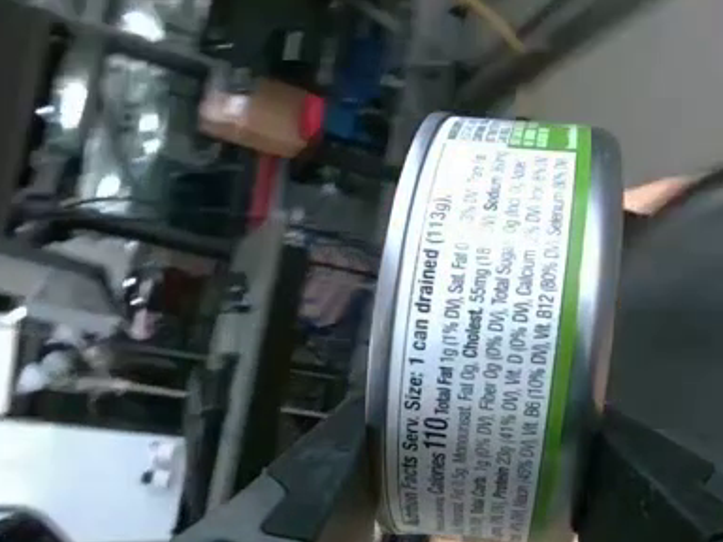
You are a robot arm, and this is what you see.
<question>Judging by the image, how wide do you think the green-labelled tuna tin at (499,260) is? Measure in cm.</question>
<answer>Roughly 3.4 centimeters.</answer>
<question>how long the green-labelled tuna tin at (499,260) is? Measure in cm.</question>
<answer>Roughly 6.7 centimeters.</answer>
<question>What is the distance between the camera and the green-labelled tuna tin at (499,260)? Measure in cm.</question>
<answer>Roughly 8.7 centimeters.</answer>
